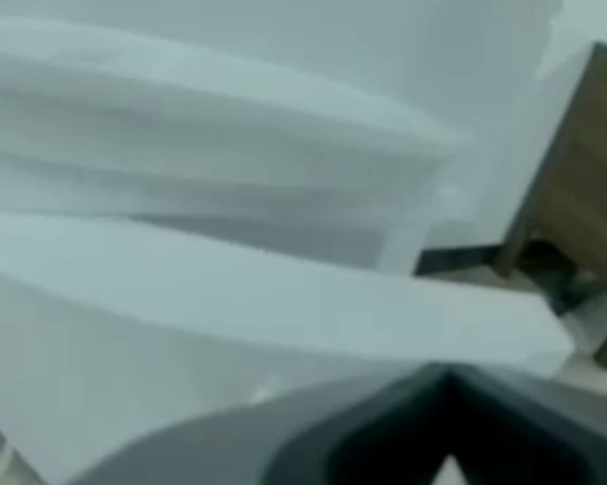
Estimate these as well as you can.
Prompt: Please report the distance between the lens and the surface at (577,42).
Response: About 504 millimeters.

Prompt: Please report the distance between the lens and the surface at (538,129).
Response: About 637 millimeters.

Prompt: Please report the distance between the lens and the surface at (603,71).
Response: About 497 millimeters.

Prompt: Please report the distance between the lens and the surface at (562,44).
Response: About 500 millimeters.

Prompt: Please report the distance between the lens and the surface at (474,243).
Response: About 812 millimeters.

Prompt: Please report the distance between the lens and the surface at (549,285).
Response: About 894 millimeters.

